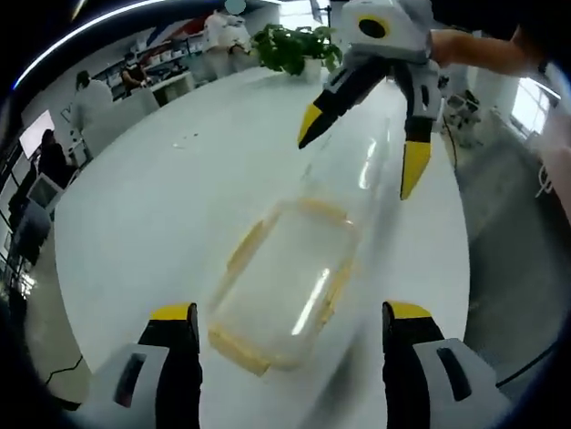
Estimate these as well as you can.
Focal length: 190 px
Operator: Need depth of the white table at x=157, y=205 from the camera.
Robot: around 0.271 metres
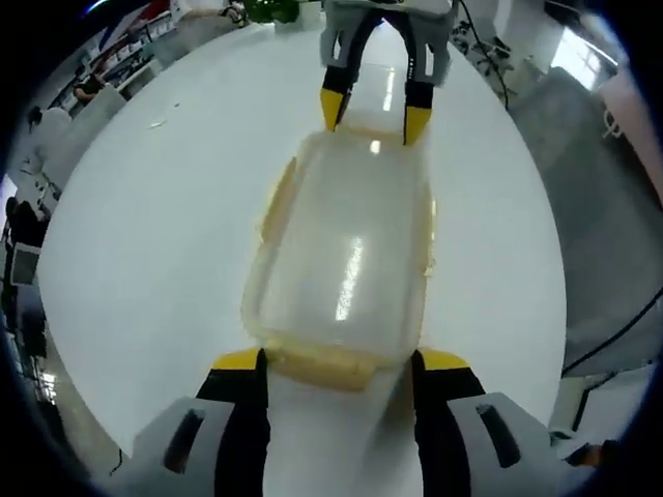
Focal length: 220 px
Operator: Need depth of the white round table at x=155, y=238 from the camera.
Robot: around 0.154 metres
